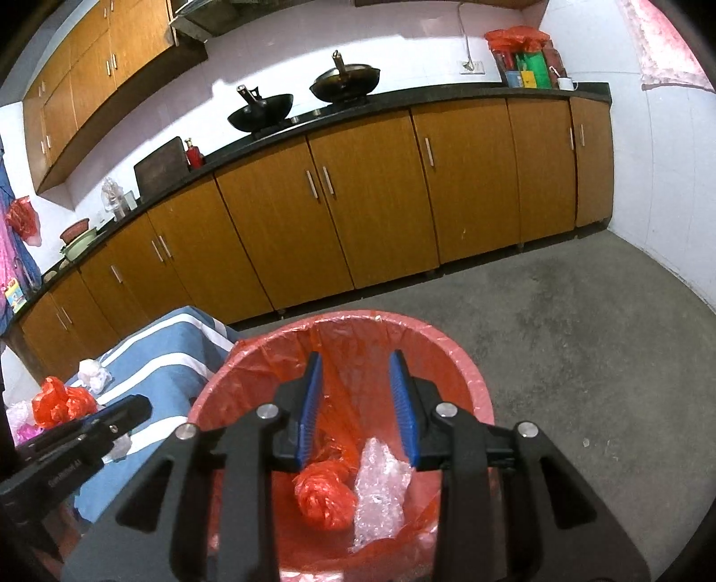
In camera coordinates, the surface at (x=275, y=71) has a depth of 1.088 meters.
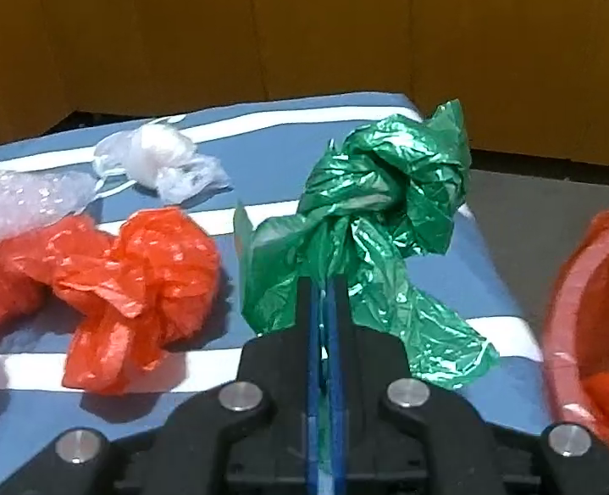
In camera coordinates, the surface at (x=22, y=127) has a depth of 1.436 meters.
